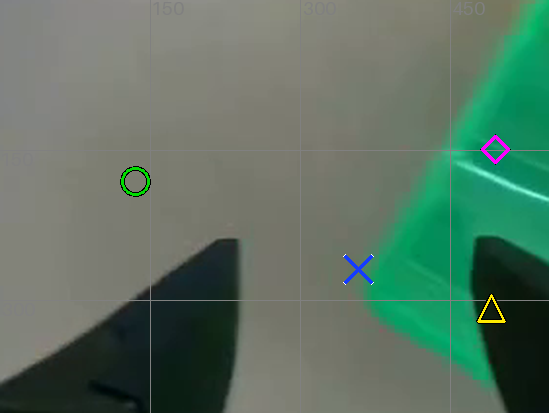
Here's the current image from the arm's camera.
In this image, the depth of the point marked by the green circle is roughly 22.0 cm.
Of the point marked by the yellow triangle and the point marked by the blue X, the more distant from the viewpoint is the point marked by the blue X.
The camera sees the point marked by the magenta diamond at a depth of 21.2 cm.
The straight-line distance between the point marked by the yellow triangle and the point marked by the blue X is 12.0 cm.
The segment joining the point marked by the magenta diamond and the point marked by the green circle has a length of 12.3 cm.
